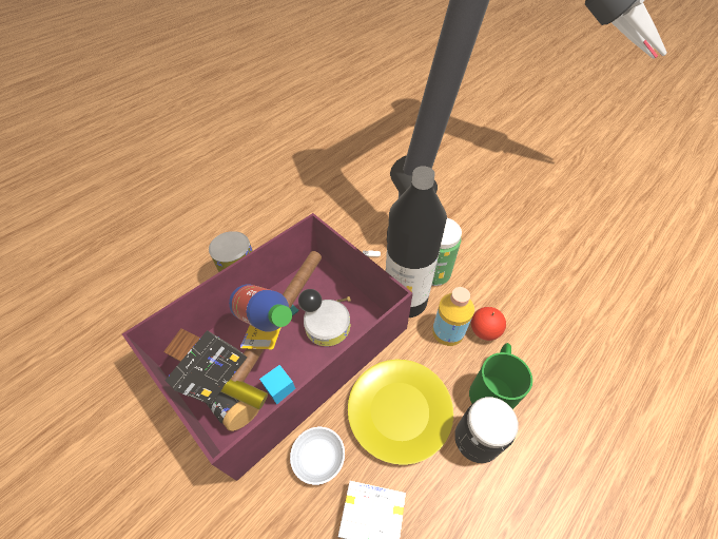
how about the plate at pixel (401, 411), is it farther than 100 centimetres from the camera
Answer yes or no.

no

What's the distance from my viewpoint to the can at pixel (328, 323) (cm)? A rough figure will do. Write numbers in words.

seventy-one centimetres

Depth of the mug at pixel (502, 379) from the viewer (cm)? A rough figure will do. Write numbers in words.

sixty-seven centimetres

